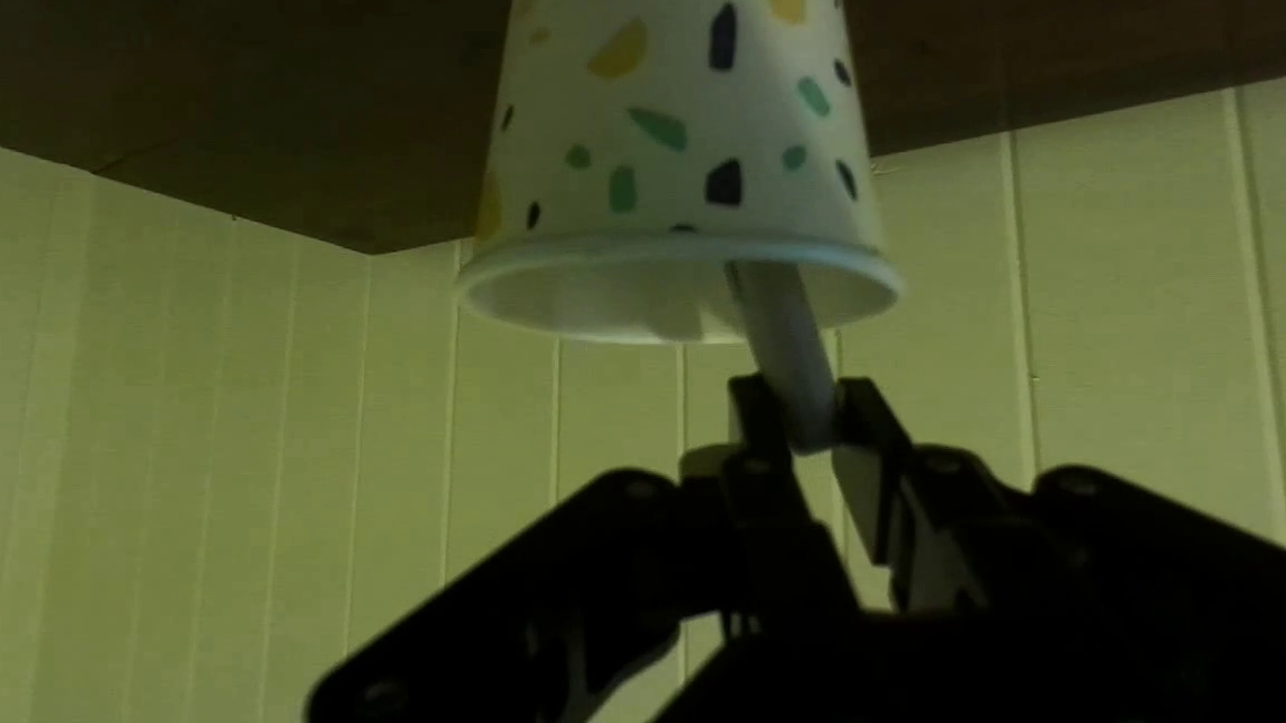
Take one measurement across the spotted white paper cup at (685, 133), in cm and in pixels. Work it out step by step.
True span ≈ 7.1 cm
Edges: (492, 133), (863, 133)
Span in the image = 863 − 492 = 371 px
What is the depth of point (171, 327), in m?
0.694
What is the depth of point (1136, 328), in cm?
33.0
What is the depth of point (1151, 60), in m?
0.294
